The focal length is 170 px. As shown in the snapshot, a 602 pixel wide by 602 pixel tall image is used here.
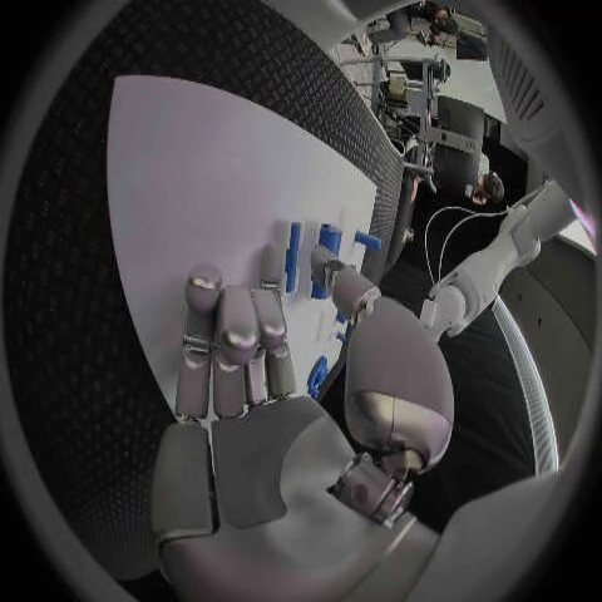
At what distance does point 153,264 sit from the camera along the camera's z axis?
0.070 m

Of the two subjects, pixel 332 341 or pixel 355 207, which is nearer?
pixel 355 207

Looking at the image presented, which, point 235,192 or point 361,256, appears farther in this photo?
point 361,256

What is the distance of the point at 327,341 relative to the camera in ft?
1.089

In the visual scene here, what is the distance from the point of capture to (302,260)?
0.174 metres

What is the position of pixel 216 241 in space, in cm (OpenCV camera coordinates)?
(-5.3, -3.0, 9.7)

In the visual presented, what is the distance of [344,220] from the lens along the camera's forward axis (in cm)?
22.1

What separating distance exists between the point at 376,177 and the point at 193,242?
356 mm

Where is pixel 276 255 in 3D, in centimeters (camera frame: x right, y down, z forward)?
(-1.9, -3.1, 14.3)

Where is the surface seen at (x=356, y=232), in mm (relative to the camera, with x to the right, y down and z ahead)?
(94, -86, 250)

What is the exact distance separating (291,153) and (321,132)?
0.054 m

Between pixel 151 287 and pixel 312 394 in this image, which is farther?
pixel 312 394

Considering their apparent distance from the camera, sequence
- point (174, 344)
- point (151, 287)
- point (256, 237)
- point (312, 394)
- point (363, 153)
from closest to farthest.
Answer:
point (151, 287) → point (174, 344) → point (256, 237) → point (363, 153) → point (312, 394)

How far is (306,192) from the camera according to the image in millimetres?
146

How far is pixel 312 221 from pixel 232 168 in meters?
0.097

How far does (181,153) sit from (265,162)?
5.9 cm

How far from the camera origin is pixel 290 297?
0.589ft

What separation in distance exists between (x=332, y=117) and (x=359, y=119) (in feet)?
0.266

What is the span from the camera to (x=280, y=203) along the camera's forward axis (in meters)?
0.128

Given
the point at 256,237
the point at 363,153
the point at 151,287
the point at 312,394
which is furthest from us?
the point at 312,394

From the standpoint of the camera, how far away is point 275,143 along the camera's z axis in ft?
0.341

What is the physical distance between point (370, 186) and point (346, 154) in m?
0.111

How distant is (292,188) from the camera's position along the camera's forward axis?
13.2 cm
